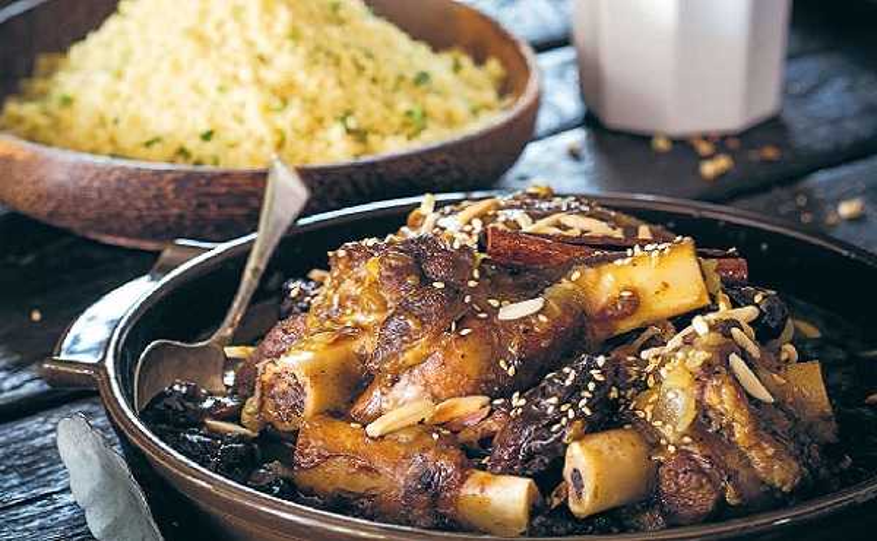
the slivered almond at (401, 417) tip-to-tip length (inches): 0.9
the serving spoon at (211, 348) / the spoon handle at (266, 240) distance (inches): 2.1
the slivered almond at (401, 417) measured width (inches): 0.3
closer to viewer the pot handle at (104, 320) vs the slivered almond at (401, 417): slivered almond
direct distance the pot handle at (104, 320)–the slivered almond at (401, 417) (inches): 6.5
